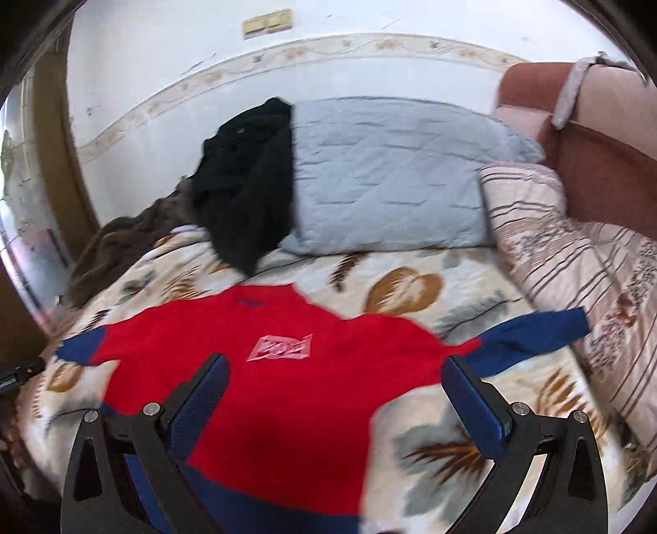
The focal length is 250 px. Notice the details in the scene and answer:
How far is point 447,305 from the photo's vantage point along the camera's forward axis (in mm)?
369

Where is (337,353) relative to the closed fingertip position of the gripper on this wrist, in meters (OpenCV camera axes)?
(0.004, 0.056, 0.182)

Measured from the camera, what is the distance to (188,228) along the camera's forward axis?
62.6 cm

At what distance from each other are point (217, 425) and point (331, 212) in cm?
40.6

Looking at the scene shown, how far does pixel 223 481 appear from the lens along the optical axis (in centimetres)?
18.1

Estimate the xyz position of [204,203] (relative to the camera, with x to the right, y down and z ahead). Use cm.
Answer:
(-34.2, -20.3, 58.5)

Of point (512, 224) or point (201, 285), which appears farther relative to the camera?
point (201, 285)

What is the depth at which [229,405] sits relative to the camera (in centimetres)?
26.4

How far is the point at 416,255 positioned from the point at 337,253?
0.534ft

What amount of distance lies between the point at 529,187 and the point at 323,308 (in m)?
0.488

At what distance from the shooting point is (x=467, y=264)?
1.451ft

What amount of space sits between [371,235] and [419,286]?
0.453 ft

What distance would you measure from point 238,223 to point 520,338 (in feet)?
1.758

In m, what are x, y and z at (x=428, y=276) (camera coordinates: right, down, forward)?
(0.172, -0.008, 0.433)

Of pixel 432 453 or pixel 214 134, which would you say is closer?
pixel 432 453

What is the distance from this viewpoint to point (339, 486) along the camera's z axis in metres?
0.185

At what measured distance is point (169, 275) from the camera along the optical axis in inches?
20.90

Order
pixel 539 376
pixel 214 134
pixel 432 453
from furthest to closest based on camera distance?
pixel 214 134 → pixel 539 376 → pixel 432 453

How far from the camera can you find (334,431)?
233 millimetres

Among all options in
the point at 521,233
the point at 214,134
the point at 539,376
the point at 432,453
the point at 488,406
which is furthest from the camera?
the point at 214,134

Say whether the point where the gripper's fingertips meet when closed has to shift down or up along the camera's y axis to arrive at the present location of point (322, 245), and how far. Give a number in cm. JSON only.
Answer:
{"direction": "up", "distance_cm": 10.6}

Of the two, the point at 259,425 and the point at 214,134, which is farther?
the point at 214,134

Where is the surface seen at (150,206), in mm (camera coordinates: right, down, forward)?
(-592, -241, 636)

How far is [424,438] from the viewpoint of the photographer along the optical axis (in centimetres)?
20.7

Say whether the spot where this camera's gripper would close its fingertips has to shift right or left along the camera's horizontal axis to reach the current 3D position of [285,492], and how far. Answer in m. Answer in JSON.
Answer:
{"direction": "left", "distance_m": 0.048}

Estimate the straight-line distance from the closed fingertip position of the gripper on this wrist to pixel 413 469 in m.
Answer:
0.174

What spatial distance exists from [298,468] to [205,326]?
0.901ft
